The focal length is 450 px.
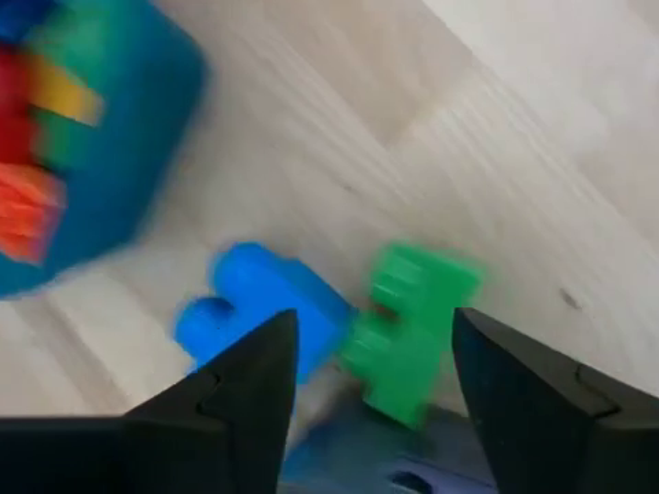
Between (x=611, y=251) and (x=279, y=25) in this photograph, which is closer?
(x=611, y=251)

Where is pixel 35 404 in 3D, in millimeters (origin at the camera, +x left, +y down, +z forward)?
(177, 95, 264)

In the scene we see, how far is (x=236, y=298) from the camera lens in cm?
18.4

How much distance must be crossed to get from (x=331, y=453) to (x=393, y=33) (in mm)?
166

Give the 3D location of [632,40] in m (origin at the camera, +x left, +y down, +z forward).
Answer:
(-0.110, -0.075, 0.160)

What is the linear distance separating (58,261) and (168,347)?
79 millimetres

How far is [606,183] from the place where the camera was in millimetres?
167

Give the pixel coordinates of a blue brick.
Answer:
(257, 314)

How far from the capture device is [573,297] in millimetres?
174

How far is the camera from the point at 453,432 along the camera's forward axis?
0.556 ft

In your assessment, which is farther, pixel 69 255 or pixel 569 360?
pixel 69 255

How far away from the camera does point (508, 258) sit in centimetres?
18.0

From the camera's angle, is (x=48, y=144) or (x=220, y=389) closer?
(x=220, y=389)

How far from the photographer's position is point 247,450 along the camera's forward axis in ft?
0.210

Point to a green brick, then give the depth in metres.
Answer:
(409, 330), 0.167 metres

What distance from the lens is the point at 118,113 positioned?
16.0cm

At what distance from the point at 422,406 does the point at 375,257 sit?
6.5 cm

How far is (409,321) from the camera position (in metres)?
0.166

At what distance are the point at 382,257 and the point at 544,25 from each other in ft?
0.360
